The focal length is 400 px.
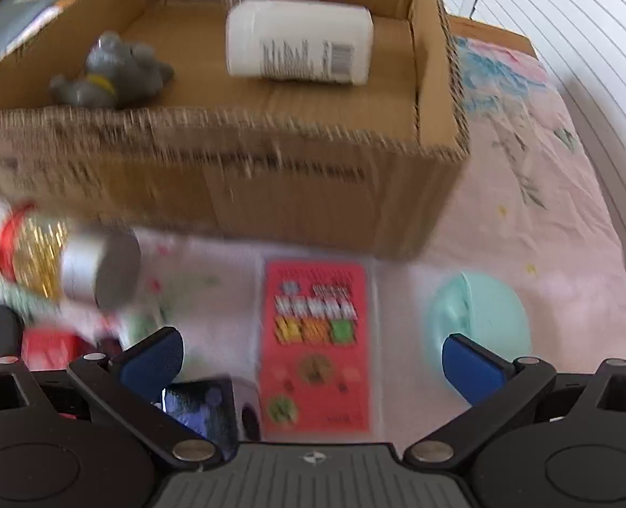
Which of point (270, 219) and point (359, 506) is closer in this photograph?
point (359, 506)

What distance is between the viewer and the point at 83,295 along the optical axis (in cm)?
15.0

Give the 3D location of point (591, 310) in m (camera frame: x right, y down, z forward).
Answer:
(0.153, 0.033, 0.184)

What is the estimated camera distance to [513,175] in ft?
0.764

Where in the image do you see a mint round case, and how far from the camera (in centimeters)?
(483,319), 16.4 centimeters

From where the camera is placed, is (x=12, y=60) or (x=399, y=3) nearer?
(x=12, y=60)

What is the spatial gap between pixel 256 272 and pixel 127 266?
0.200 feet

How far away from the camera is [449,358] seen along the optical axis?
0.126m

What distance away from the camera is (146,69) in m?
0.205

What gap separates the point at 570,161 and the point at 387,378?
20.8cm

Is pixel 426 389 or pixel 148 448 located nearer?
pixel 148 448

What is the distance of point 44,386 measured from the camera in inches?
2.89

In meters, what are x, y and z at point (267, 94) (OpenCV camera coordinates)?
(-0.028, -0.097, 0.234)

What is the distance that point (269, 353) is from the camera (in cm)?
16.5

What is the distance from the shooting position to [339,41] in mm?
204

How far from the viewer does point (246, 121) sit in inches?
5.11

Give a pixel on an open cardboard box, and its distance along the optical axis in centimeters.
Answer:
(274, 189), 15.8 centimeters

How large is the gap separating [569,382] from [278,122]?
0.115 metres

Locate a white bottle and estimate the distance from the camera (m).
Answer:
[298, 41], 0.206 m

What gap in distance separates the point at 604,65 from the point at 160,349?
0.491 meters

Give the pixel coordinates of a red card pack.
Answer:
(315, 346)
